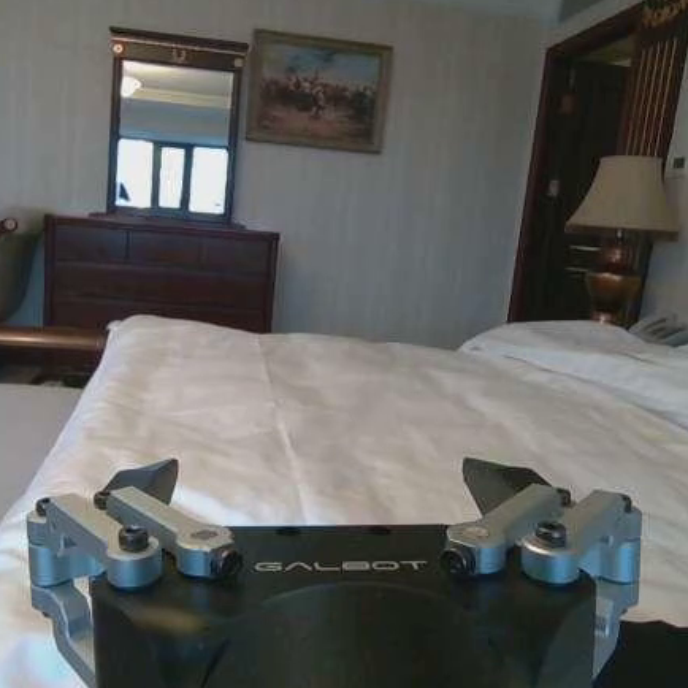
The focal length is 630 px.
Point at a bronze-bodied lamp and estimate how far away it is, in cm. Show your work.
Pixel: (625, 205)
Opposite edges: (588, 287), (660, 158)
Span in pixels = sqrt((660 - 588)^2 + (287 - 158)^2) = 148 px
True span ≈ 57.1 cm
Distance from the camera = focal length * true span / span in pixels = 630 * 57.1 / 148 = 243.1 cm
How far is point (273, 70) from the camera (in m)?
3.50
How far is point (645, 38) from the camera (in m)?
2.82
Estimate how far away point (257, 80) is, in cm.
349.7
